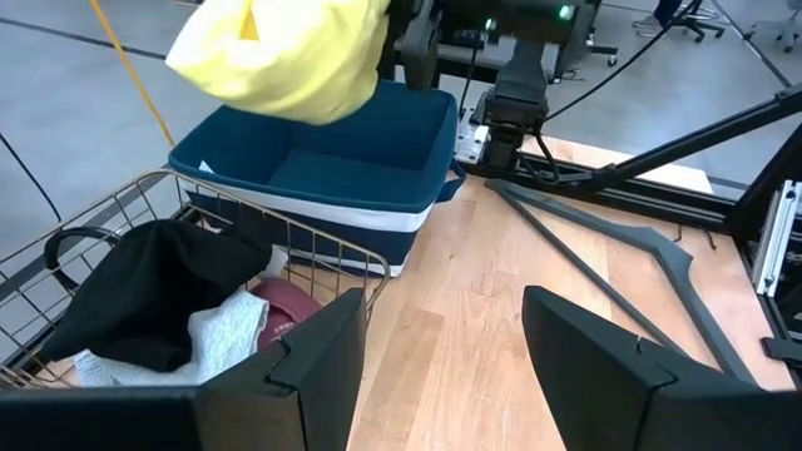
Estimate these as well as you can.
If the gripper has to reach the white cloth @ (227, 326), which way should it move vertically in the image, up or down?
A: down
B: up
A: down
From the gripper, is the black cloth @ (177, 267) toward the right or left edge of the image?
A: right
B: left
B: left
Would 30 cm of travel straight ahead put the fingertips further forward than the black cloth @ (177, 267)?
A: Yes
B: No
A: Yes
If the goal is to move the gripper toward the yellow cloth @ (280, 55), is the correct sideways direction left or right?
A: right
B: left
B: left
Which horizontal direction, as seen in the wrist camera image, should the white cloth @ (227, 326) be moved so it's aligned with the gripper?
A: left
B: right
B: right
